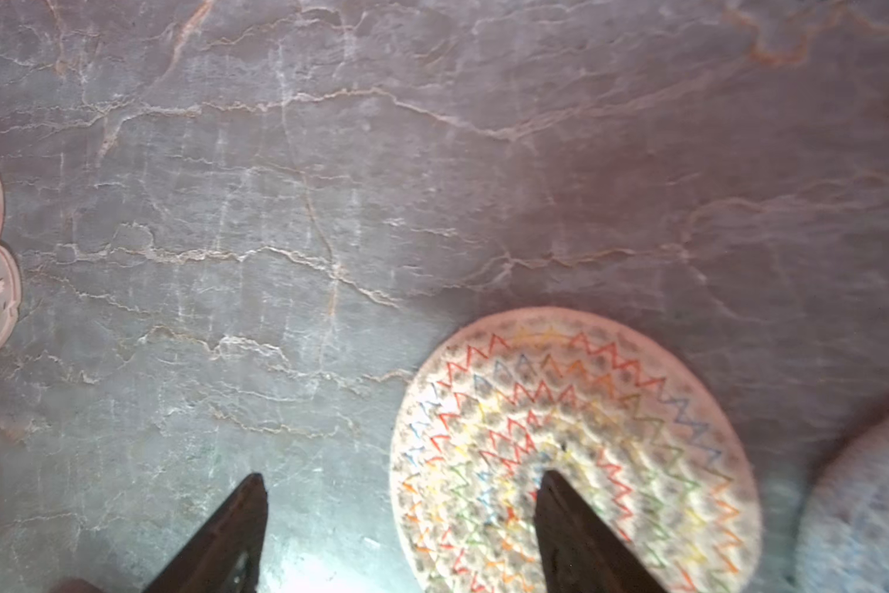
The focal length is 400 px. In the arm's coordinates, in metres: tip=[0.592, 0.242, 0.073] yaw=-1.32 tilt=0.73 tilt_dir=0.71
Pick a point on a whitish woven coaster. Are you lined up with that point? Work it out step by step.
Whitish woven coaster: pixel (546, 387)
Going straight down, the gripper lands at: (440, 452)
Offset right in the image ~ 0.035 m
Offset up in the image ~ 0.021 m
Image right, in the arm's axes = (cos(yaw), sin(yaw)) = (cos(-1.32), sin(-1.32)) = (0.248, -0.969)
Image up, in the arm's axes = (-sin(yaw), cos(yaw)) = (0.969, 0.248)
Move = offset right * image right + offset up * image up = 0.035 * (0.248, -0.969) + 0.021 * (0.969, 0.248) = (0.029, -0.029) m
Goal = tip + move = (0.592, 0.242) + (0.029, -0.029) = (0.621, 0.213) m
Distance to move = sqrt(0.029**2 + (-0.029)**2) = 0.041 m
Lined up (within 0.02 m)? 0.041 >= 0.02, so no
